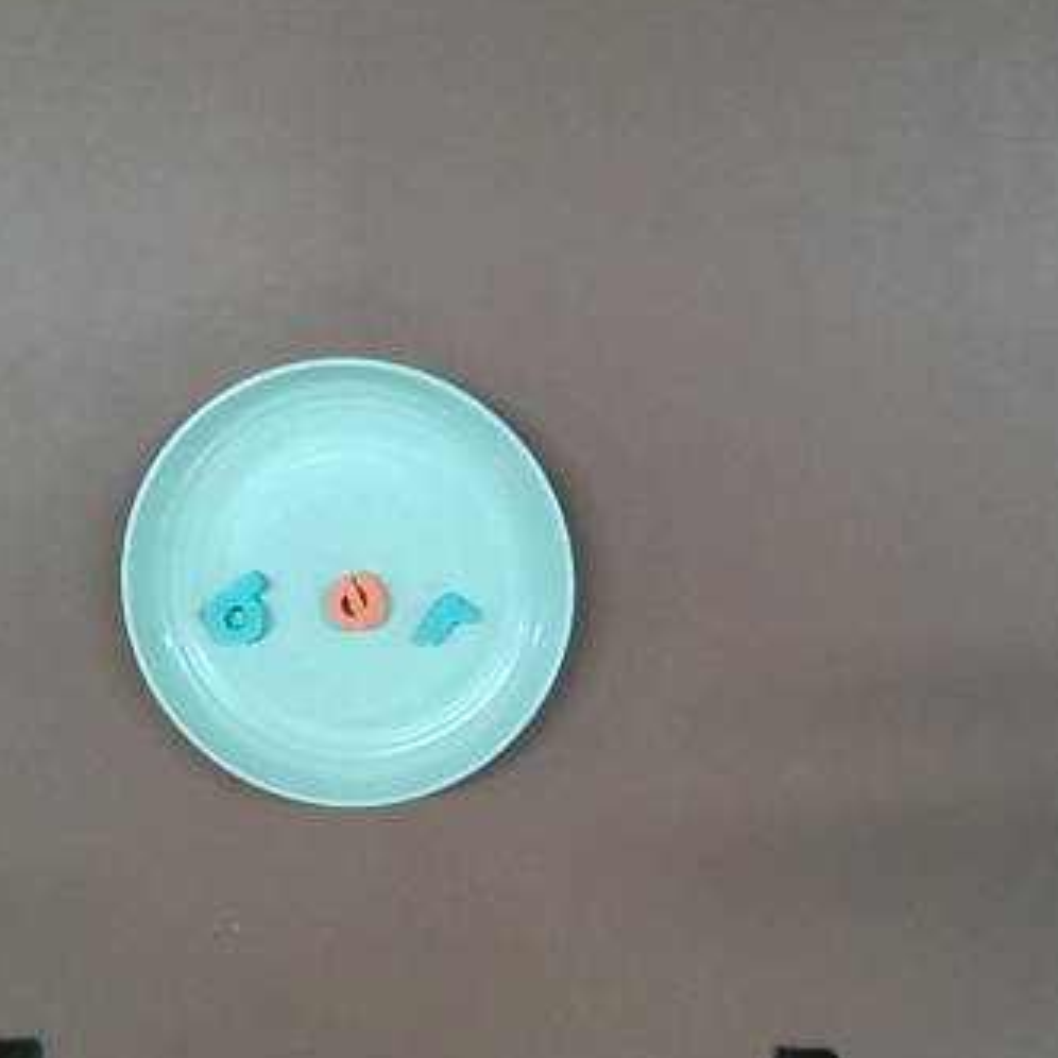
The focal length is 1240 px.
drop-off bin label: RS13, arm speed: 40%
How much is the width of the green plate seen at (336, 734) (inches)?
7.9 in wide.

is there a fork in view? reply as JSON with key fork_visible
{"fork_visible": false}

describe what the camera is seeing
A light green plate on a plain brownish surface, holding two blue letter-like pieces and one orange one.

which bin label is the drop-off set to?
RS13

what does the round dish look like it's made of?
plastic, by the look of it

